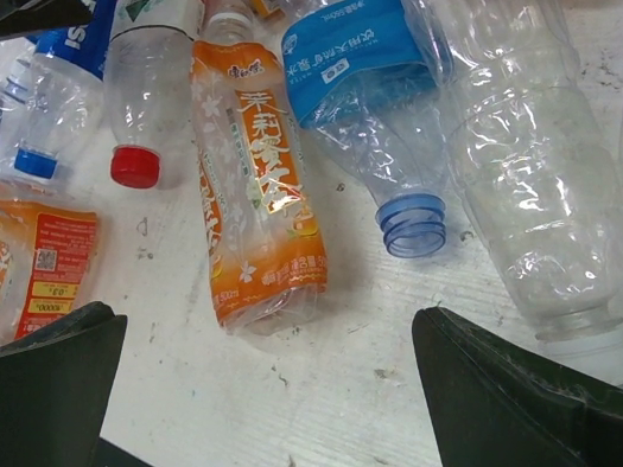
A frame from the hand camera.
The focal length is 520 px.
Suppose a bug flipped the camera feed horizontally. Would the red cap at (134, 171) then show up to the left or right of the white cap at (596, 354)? right
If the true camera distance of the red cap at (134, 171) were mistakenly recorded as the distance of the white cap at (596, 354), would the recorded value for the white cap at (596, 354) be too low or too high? too high
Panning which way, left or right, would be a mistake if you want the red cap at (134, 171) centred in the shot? right
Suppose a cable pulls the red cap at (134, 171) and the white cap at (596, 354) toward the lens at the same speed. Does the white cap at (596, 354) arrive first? yes
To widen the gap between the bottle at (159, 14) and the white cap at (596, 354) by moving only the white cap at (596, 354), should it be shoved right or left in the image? right
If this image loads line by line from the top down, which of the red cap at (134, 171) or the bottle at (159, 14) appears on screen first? the bottle
